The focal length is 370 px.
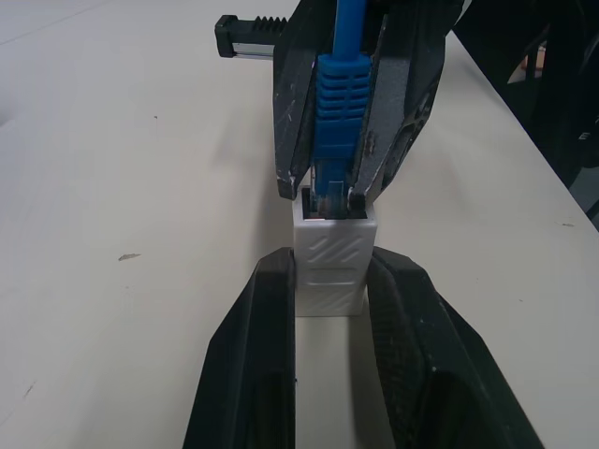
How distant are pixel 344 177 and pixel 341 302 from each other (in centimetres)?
3.7

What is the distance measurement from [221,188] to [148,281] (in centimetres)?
5.0

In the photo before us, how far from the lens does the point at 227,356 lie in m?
0.064

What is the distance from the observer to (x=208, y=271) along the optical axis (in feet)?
0.388

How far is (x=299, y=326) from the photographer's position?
10.5cm

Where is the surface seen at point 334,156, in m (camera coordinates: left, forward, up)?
(-0.008, 0.082, 0.015)

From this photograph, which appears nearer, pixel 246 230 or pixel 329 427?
pixel 329 427

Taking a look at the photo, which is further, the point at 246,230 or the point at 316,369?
the point at 246,230

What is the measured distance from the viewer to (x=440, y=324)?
65 mm

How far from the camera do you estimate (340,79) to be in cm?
7.2

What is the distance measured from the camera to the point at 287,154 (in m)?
0.080

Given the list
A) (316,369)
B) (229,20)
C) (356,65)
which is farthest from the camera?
(229,20)

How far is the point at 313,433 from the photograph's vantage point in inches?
3.35

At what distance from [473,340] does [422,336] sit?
0.011m

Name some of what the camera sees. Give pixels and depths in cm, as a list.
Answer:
- white coupler (329, 267): 9.2 cm

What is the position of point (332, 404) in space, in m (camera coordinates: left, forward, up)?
(-0.008, 0.089, -0.044)

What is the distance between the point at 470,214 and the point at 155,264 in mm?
115

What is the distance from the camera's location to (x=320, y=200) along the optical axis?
8.7 centimetres
